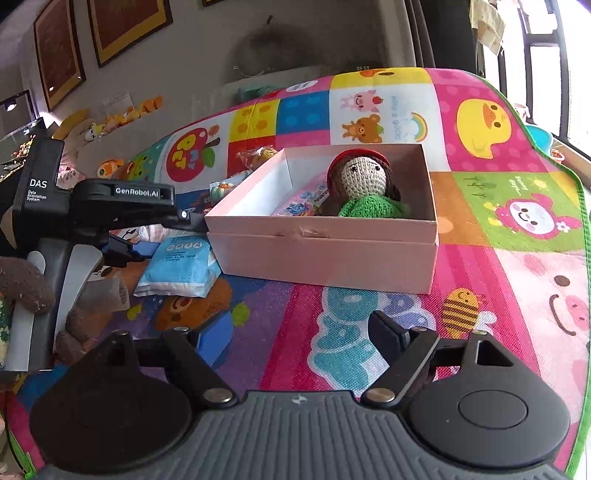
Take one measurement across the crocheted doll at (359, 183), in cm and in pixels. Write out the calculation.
Actual span ≈ 7.3 cm
Edges: (327, 183), (393, 183)
Apparent span = 393 - 327 = 66 px
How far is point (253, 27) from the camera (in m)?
0.981
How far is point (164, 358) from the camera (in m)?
0.082
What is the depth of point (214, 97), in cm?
105.5
